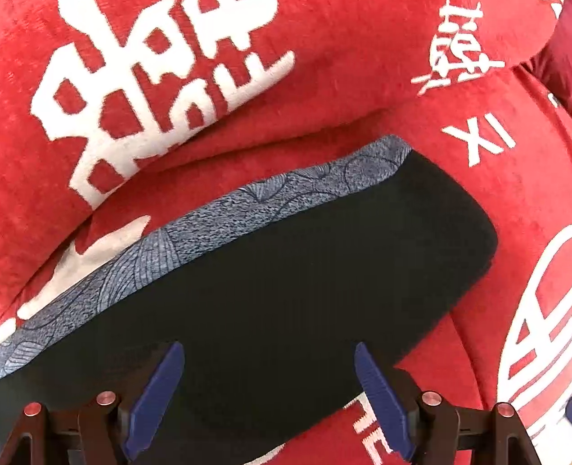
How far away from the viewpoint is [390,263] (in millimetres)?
175

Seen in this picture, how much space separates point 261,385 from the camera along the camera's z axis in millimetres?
136

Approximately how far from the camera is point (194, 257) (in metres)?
0.180

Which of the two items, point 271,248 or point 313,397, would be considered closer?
point 313,397

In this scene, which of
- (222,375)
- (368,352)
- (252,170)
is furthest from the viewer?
(252,170)

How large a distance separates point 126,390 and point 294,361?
0.098 meters

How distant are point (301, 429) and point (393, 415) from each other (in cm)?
7.9

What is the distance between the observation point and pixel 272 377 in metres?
0.139

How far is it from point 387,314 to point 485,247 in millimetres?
102

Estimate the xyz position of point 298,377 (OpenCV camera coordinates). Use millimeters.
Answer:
(8, 80, 138)

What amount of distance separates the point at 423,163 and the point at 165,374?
0.243 metres

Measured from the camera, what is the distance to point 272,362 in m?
0.143

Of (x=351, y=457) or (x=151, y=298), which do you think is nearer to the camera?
(x=351, y=457)

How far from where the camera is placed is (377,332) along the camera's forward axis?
0.151m

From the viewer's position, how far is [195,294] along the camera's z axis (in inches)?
6.55

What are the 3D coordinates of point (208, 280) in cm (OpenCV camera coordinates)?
(-5.0, 3.1, 17.1)

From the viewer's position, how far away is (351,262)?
177 mm

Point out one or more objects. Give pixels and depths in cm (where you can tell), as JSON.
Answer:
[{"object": "pants", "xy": [266, 285], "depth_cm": 16.9}, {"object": "grey-blue patterned band", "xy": [194, 231]}, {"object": "red plush cover", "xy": [533, 201]}]
